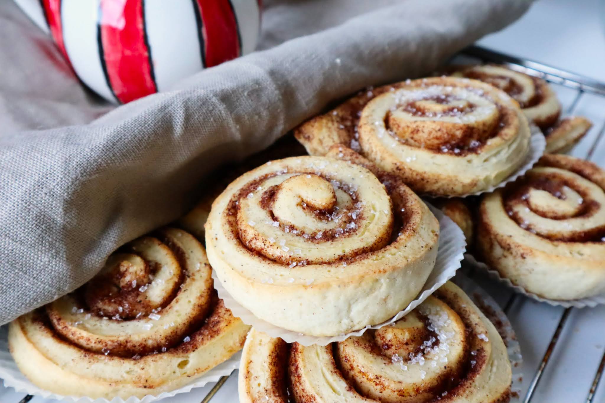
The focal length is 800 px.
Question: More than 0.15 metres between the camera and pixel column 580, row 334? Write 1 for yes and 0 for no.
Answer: 1

